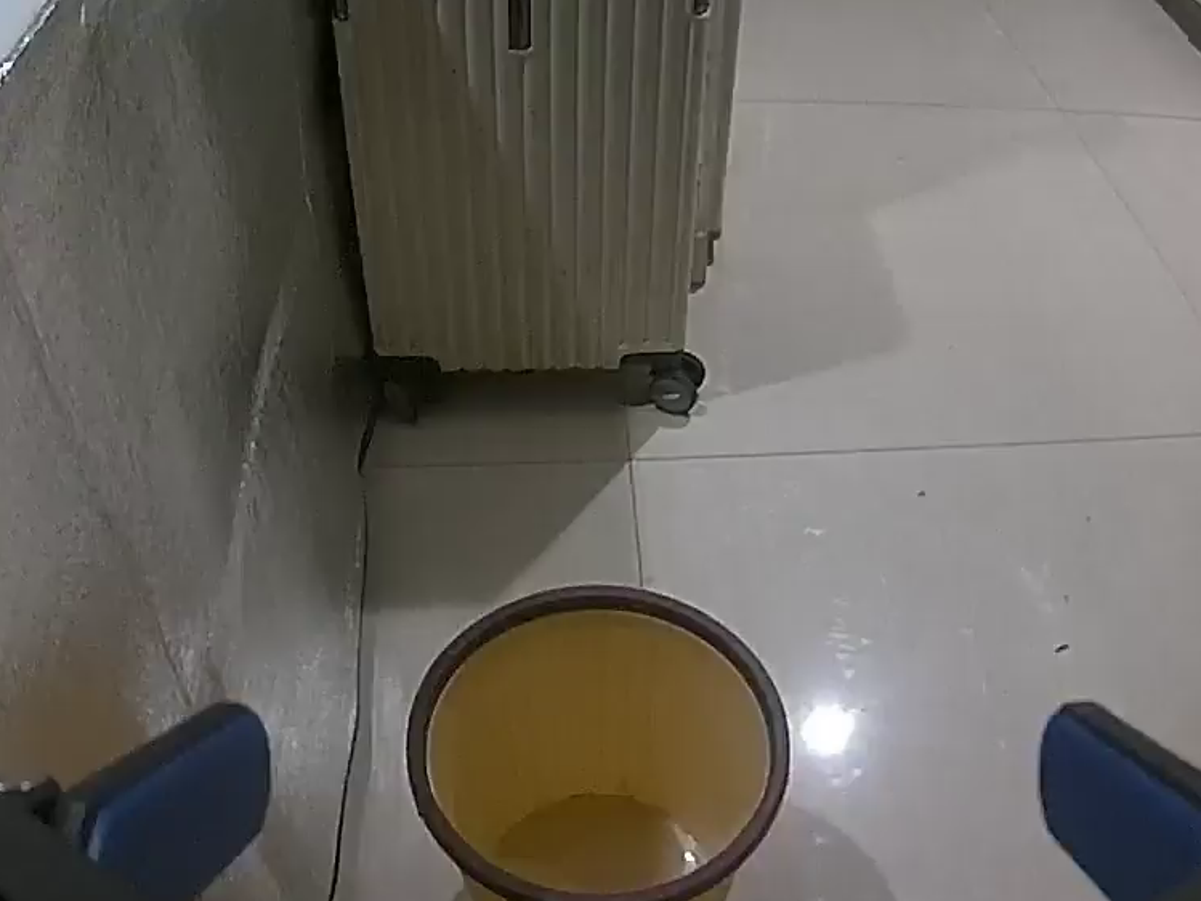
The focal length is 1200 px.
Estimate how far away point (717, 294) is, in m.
1.502
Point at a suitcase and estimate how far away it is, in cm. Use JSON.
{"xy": [525, 31], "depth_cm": 101.6}
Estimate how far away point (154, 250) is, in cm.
56.7
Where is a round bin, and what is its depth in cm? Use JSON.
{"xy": [597, 747], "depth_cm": 92.7}
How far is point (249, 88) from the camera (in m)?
0.757
